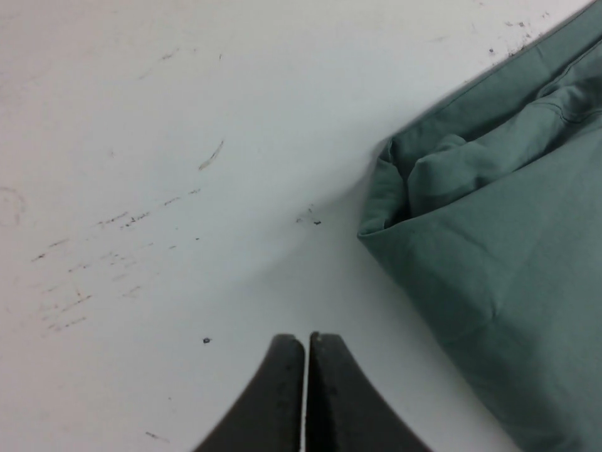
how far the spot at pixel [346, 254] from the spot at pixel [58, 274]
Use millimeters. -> 178mm.
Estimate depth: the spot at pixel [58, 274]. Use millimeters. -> 336mm.
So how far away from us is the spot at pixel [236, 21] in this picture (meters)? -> 0.382m.
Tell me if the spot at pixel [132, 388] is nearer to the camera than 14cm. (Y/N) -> N.
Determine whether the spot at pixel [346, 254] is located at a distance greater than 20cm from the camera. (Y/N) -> Y.
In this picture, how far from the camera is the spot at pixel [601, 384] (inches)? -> 13.6in.
